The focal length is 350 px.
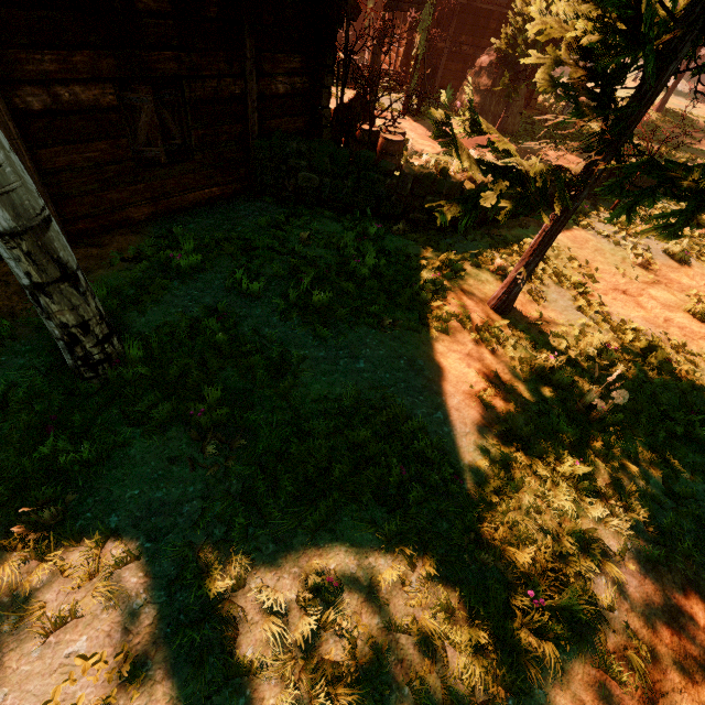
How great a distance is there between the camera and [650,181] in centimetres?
1370

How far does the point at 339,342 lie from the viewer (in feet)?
17.4

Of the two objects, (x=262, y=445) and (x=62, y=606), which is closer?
(x=62, y=606)

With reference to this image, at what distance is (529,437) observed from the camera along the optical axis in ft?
15.5

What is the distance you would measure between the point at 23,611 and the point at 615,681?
5.09 m

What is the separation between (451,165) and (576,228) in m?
4.32

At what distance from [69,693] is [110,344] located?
3.07 meters

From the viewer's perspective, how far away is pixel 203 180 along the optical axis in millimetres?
7121

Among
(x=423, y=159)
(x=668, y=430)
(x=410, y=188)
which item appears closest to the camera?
(x=668, y=430)

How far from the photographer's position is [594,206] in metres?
11.1

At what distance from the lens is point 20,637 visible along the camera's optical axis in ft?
8.73

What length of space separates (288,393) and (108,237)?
461 cm

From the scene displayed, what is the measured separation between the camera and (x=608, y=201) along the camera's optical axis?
12.6 meters

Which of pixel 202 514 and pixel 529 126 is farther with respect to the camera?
pixel 529 126

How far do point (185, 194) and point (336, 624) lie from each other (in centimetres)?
748

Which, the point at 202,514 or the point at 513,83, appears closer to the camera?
the point at 202,514

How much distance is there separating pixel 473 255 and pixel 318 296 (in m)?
4.14

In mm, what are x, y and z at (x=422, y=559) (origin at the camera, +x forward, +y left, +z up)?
(3508, -696, -2055)

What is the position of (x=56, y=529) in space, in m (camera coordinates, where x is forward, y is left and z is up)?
(3.16, 2.65, -1.58)

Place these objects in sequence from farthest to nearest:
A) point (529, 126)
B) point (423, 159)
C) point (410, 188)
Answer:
point (529, 126) > point (423, 159) > point (410, 188)

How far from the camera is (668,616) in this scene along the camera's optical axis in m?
3.70

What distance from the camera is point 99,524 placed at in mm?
3176

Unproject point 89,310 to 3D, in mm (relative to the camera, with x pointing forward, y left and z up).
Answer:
(3678, 2741, 442)
